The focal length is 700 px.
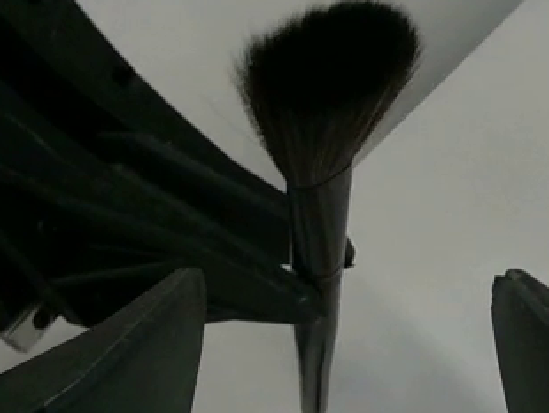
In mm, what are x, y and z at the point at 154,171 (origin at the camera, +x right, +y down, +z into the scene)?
(-32, -10, 194)

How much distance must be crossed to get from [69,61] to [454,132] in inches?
20.92

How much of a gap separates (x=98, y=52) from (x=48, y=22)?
0.01 meters

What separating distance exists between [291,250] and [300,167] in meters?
0.05

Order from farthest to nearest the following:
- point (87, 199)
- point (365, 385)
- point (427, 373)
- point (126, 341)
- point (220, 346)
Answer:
point (220, 346) → point (365, 385) → point (427, 373) → point (87, 199) → point (126, 341)

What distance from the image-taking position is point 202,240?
0.608 feet

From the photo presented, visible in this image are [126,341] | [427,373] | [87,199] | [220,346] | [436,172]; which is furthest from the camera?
[220,346]

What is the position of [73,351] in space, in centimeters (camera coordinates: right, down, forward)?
(-2.8, 2.1, 10.4)

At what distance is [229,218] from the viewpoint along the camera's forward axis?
193 mm

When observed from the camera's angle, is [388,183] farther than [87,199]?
Yes

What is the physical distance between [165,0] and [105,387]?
676 mm

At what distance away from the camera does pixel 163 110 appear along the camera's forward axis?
0.20 meters

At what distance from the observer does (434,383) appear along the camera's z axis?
49.7 cm

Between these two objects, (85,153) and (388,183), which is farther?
(388,183)

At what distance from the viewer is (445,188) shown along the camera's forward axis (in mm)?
626

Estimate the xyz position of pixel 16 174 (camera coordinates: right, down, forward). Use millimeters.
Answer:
(-63, -8, 179)

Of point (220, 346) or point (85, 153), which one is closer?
point (85, 153)

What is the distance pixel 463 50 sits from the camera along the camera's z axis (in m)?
0.86

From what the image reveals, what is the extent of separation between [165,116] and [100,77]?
0.066 ft

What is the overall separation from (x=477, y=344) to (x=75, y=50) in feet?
1.27

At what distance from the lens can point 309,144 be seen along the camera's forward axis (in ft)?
0.43

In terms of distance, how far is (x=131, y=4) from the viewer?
71.4 cm

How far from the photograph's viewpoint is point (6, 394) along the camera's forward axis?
8.8 cm
